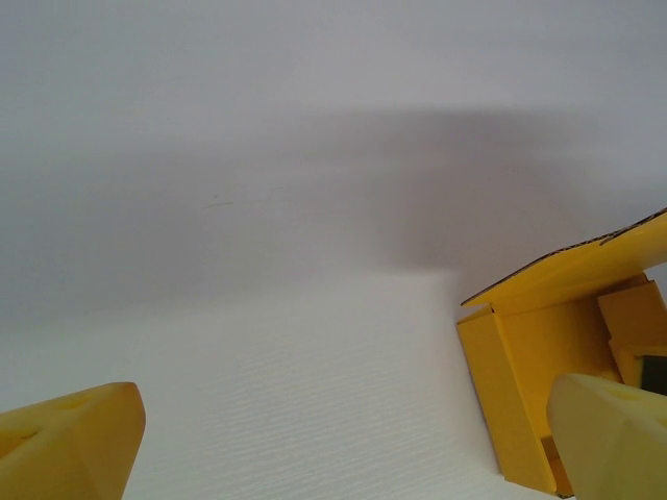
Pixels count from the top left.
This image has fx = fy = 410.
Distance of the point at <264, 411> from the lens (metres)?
0.233 metres, roughly.
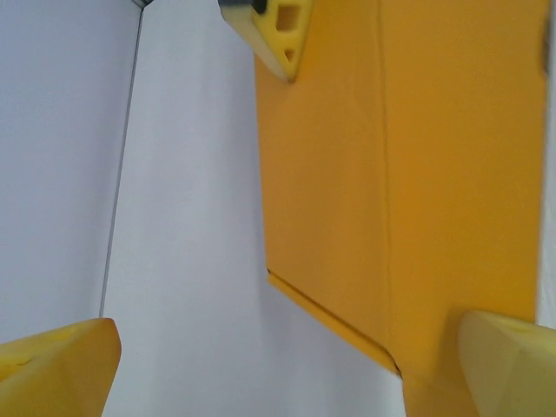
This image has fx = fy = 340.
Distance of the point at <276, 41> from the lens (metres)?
0.137 metres, roughly.
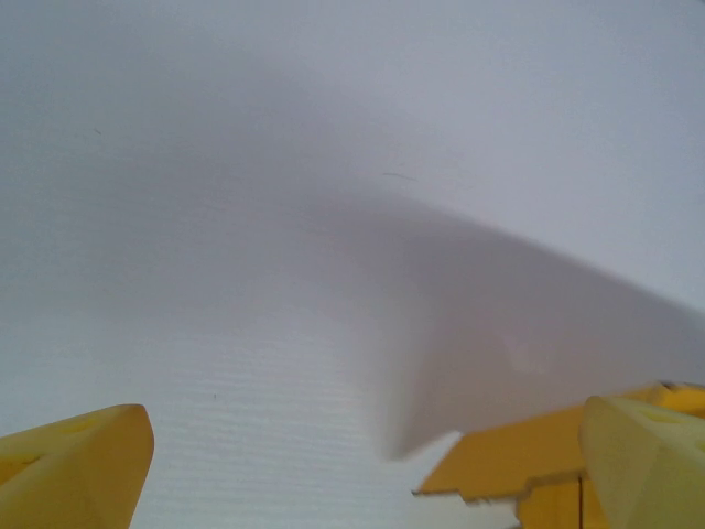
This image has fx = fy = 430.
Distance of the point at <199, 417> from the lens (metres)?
0.158 metres, roughly.
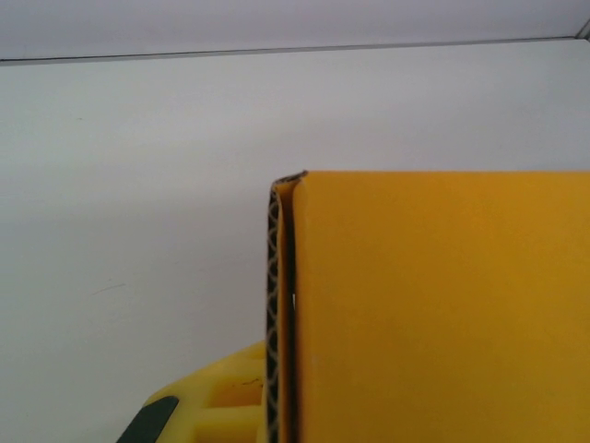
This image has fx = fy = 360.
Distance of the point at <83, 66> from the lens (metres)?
0.372 metres, roughly.
